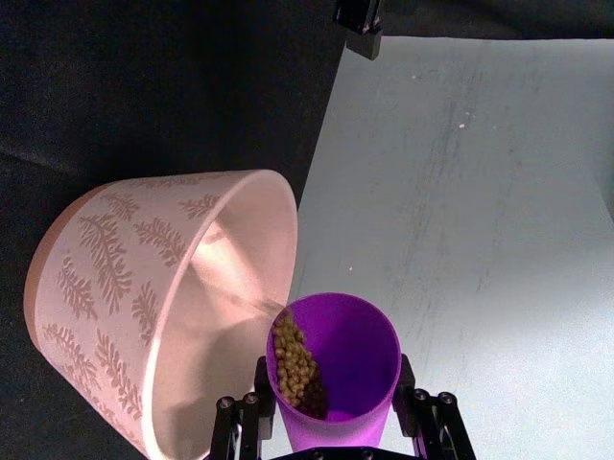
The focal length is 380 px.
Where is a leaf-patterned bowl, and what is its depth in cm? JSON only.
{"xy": [158, 280], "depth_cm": 11.8}
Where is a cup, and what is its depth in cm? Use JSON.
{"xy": [350, 337], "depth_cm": 16.5}
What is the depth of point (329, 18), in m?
0.412
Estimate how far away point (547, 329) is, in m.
0.646
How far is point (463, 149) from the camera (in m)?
0.721
